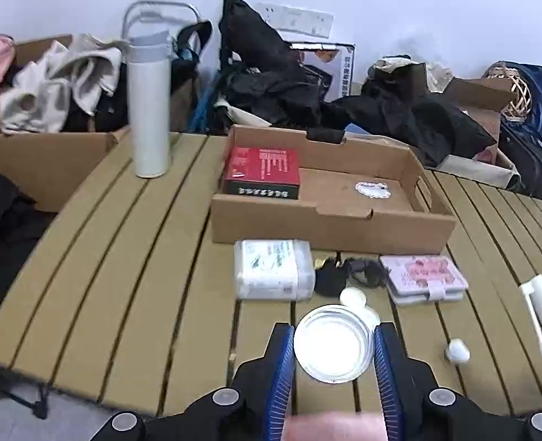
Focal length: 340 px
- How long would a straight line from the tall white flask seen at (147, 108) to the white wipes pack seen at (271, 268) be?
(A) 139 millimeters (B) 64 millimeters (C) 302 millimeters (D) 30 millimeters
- C
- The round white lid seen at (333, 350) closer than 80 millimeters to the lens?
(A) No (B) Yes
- A
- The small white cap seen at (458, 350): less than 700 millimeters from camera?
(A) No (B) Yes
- B
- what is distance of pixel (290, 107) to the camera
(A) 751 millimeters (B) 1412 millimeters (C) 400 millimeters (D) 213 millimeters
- A
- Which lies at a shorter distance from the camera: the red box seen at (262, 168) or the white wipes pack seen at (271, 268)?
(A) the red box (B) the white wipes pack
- B
